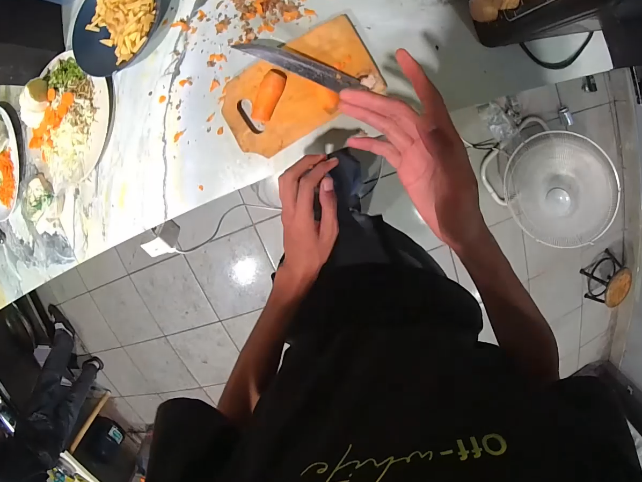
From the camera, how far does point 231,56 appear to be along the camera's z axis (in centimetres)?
43.6

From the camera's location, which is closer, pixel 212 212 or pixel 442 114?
pixel 442 114

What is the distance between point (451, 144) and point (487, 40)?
1.094 ft

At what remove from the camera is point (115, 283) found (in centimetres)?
162.4

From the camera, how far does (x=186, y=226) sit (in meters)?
1.419

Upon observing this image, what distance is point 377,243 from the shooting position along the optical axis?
1.942ft

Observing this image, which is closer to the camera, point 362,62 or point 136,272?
point 362,62

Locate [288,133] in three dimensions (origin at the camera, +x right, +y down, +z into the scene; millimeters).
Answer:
(-50, -156, 463)

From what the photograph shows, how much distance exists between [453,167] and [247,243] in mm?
1400

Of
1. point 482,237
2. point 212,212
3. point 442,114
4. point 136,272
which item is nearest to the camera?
point 442,114

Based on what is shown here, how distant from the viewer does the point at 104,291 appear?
1649 millimetres

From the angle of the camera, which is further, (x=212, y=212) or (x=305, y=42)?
(x=212, y=212)

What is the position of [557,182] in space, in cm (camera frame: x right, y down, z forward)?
(91.3, -21.5, 102.8)

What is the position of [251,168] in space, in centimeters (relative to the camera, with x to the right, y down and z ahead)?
(-10.9, -11.0, 49.5)

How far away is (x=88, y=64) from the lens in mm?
422

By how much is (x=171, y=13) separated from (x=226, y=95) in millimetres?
190

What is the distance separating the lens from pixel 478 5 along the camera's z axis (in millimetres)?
327

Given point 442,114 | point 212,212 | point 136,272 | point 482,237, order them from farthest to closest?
1. point 136,272
2. point 212,212
3. point 482,237
4. point 442,114

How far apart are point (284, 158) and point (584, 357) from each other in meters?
2.594

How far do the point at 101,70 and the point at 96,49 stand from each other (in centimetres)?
5.2

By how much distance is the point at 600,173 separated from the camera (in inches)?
35.09

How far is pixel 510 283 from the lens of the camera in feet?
0.917

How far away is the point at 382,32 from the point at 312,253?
0.340 metres
